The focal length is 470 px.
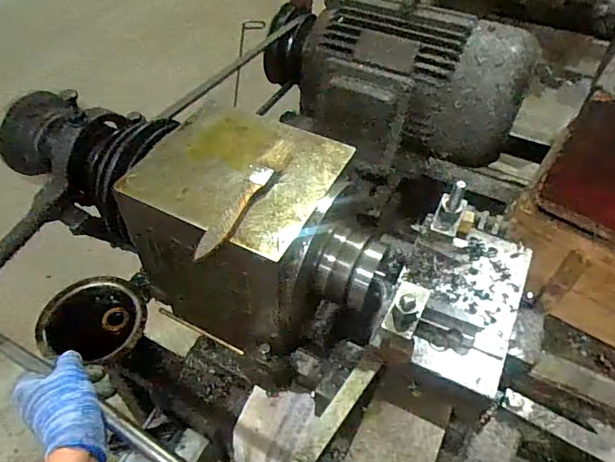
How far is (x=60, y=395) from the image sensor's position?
16.33 inches

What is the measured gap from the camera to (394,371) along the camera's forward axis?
460mm

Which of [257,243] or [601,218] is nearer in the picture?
[257,243]

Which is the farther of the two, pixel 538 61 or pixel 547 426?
pixel 538 61

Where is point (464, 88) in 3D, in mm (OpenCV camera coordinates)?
(197, -179, 608)

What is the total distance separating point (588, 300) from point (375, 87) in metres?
0.39

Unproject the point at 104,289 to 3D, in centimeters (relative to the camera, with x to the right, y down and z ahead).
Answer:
(-28.3, 8.2, 64.8)

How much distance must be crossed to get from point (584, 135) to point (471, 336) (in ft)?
0.82

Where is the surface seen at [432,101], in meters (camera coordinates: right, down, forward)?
(0.164, -0.170, 0.635)

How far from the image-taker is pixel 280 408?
0.57 metres

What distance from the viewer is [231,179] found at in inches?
16.93

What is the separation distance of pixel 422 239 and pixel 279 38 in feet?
1.41

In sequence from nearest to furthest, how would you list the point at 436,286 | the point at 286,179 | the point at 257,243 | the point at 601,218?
the point at 257,243 → the point at 286,179 → the point at 436,286 → the point at 601,218

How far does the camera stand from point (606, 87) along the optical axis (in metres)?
0.48

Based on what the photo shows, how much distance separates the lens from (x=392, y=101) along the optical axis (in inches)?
23.38

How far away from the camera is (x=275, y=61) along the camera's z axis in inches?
30.14

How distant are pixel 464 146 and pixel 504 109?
0.07 m

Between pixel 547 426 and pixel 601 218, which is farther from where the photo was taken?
pixel 601 218

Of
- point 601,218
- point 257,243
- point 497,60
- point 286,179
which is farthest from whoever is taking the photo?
point 497,60

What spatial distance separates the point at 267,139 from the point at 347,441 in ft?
0.96

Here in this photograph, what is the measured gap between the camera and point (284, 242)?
0.38 meters

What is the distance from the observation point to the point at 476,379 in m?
0.42

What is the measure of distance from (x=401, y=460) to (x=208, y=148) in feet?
1.07
